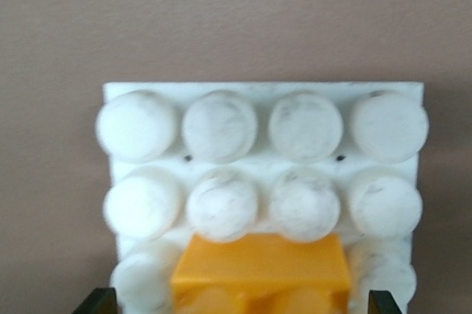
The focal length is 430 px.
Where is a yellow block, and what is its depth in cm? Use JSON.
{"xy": [266, 295], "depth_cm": 14.4}
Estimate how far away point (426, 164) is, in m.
0.186
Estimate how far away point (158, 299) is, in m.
0.167
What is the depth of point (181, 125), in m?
0.171
